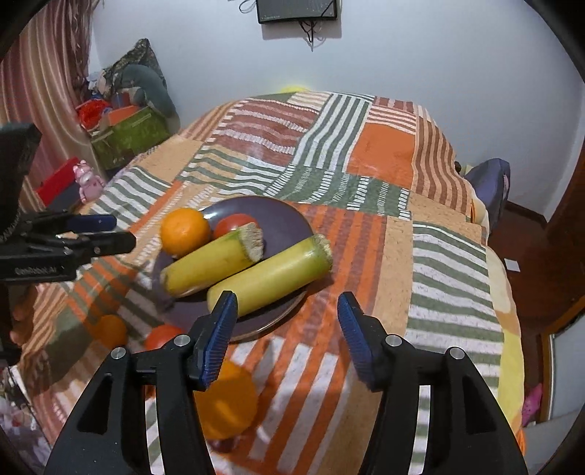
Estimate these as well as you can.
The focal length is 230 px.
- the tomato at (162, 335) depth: 15cm
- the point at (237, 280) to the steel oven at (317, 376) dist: No steel oven visible
